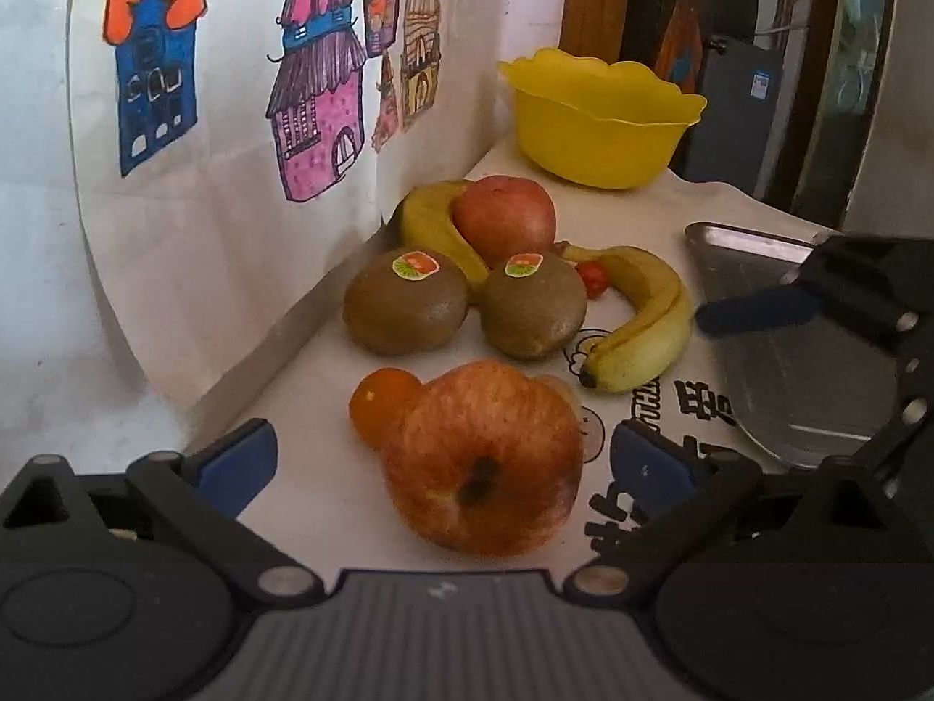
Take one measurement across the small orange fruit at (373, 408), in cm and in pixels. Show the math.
True span: about 3.1 cm
Edge pixels: (356, 432), (403, 370)
Apparent span = sqrt((403 - 356)^2 + (432 - 370)^2) = 78 px
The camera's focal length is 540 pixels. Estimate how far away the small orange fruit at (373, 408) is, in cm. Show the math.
Depth = focal length * true span / apparent span = 540 * 3.1 / 78 = 21.5 cm
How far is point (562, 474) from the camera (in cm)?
15.0
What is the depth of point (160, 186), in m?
0.153
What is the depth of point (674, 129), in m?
0.454
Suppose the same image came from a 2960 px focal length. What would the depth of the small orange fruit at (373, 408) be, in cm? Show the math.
Depth = focal length * true span / apparent span = 2960 * 3.1 / 78 = 117.6 cm
